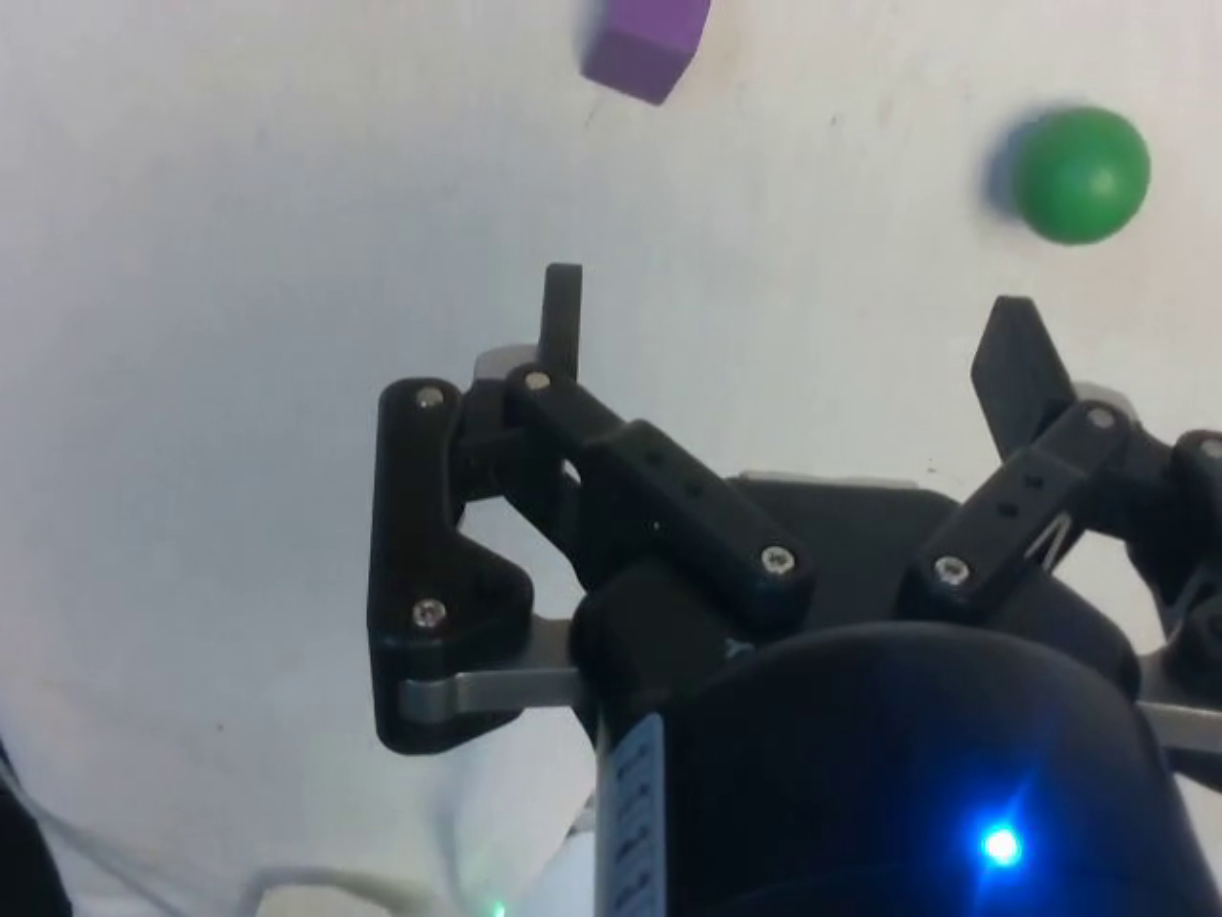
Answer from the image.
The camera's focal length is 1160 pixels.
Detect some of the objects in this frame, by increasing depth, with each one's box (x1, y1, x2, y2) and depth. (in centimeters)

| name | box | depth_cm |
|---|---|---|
| purple block | [584, 0, 712, 105] | 36.1 |
| green ball | [1012, 107, 1149, 245] | 36.7 |

